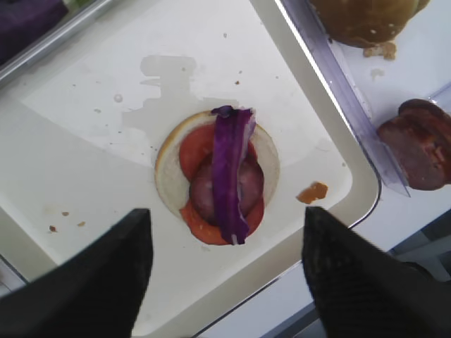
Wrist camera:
**Is the tomato slice @ (196, 147) to the gripper's left or to its right? Use a full sentence.**
With the gripper as reference, the tomato slice @ (196, 147) sits to the left.

**Is the meat patty @ (251, 179) to the gripper's left or to its right? Use a full sentence.**
With the gripper as reference, the meat patty @ (251, 179) sits to the right.

**Give the along-axis distance from the fingertip plane to the tomato slice @ (196, 147). Use a full sentence.**
Looking down the gripper's axis, the fingertips are behind the tomato slice @ (196, 147) by 12.1cm.

